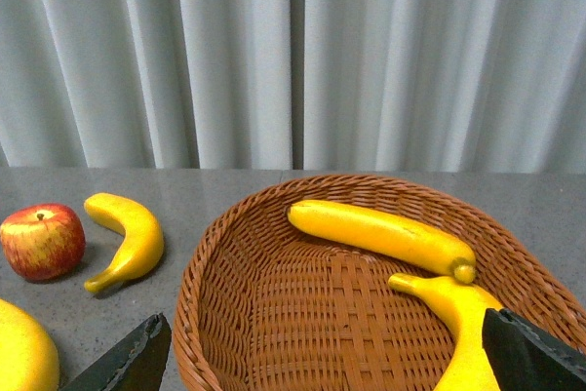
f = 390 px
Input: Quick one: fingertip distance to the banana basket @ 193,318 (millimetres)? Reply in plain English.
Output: It's 153 mm.
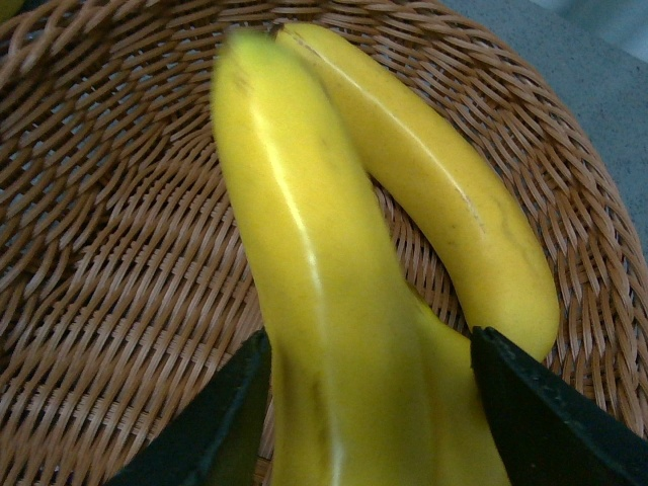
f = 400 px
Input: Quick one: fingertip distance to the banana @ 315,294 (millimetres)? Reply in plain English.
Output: It's 15 mm.
